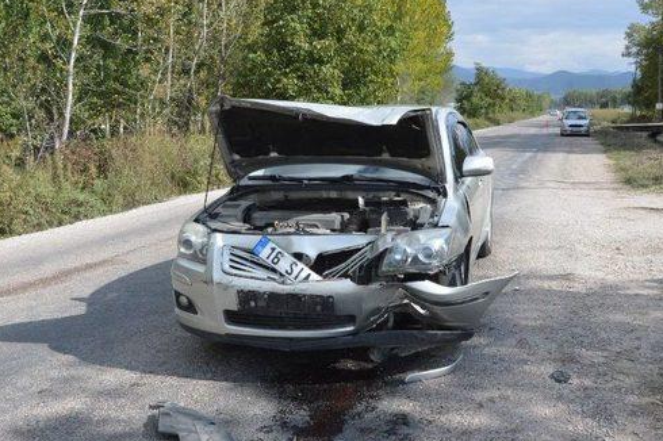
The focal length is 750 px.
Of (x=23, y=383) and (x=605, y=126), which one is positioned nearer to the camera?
(x=23, y=383)

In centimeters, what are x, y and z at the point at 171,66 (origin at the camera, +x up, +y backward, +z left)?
(489, -2381, 510)

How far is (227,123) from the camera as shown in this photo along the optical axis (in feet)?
20.1

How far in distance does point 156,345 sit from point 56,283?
2674 mm

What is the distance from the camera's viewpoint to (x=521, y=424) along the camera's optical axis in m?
3.93

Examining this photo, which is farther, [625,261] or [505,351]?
[625,261]

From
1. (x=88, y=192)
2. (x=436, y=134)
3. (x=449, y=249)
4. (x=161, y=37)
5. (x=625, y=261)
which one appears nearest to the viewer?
(x=449, y=249)

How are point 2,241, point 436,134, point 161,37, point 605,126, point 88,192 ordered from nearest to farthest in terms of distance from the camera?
point 436,134
point 2,241
point 88,192
point 161,37
point 605,126

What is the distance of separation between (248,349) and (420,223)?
1.48 meters

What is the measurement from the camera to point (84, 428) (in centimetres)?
401

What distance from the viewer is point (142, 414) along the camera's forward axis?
4157 mm

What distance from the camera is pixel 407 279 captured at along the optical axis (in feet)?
14.7

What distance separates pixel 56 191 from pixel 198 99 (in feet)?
44.9

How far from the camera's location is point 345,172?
5.81m

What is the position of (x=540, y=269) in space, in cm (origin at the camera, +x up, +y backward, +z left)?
(-50, -749, -211)

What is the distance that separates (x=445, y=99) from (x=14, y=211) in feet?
190

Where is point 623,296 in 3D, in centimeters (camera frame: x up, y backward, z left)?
(-66, -638, -251)

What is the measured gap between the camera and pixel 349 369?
4797 millimetres

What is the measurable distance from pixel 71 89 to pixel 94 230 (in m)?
9.20

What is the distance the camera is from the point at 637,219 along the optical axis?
10881 millimetres

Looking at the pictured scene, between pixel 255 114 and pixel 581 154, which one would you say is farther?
pixel 581 154

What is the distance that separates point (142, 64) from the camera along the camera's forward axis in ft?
77.0

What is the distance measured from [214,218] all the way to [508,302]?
2.61 meters
